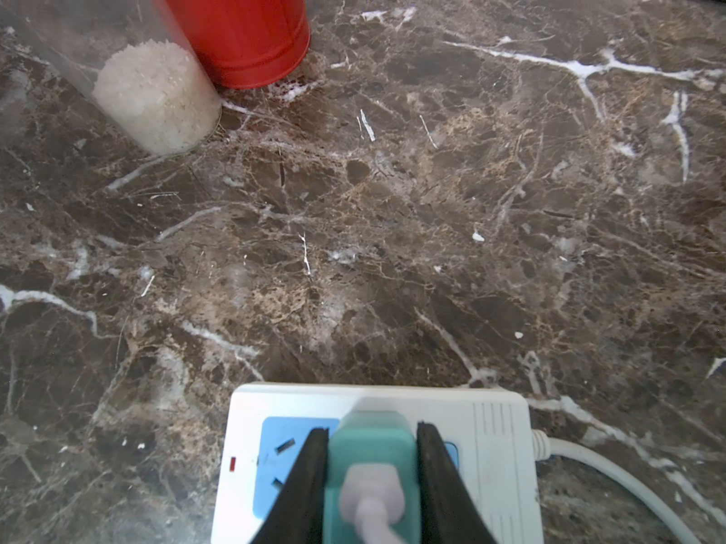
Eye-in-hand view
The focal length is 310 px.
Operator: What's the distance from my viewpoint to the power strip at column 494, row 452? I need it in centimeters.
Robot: 12.1cm
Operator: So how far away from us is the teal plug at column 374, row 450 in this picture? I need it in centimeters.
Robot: 8.3cm
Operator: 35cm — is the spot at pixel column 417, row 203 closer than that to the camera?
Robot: yes
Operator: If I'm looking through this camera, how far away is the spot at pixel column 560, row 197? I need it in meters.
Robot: 0.187m
